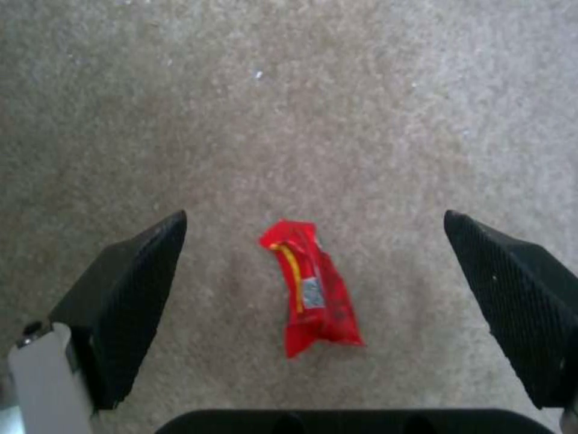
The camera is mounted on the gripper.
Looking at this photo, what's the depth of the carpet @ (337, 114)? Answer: 20.9 centimetres
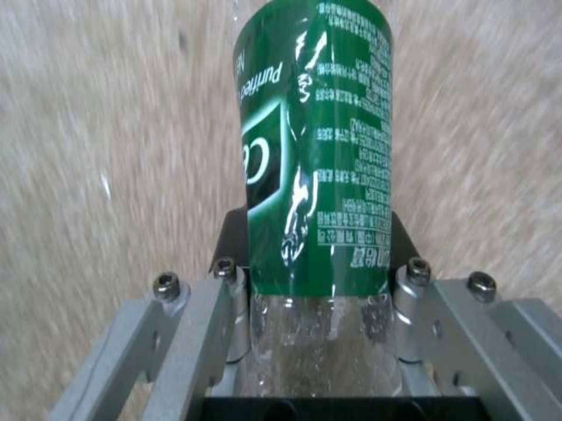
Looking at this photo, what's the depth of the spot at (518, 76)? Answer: 17.6 centimetres
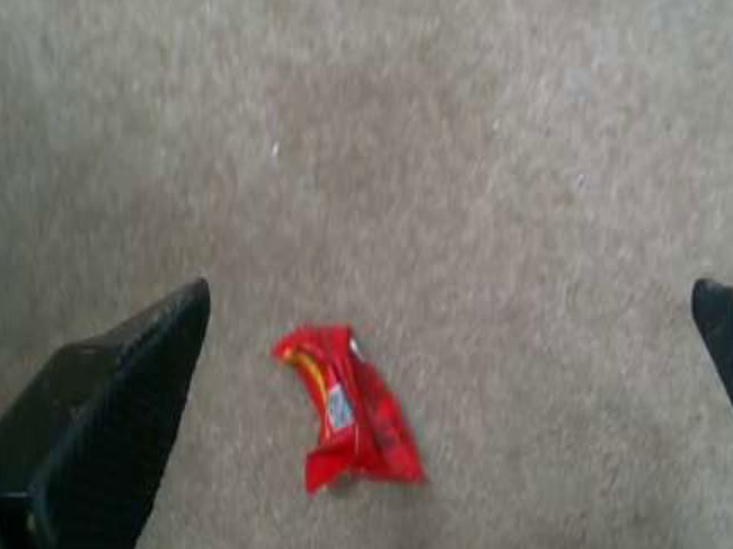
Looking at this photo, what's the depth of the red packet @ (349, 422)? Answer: 23.2 centimetres
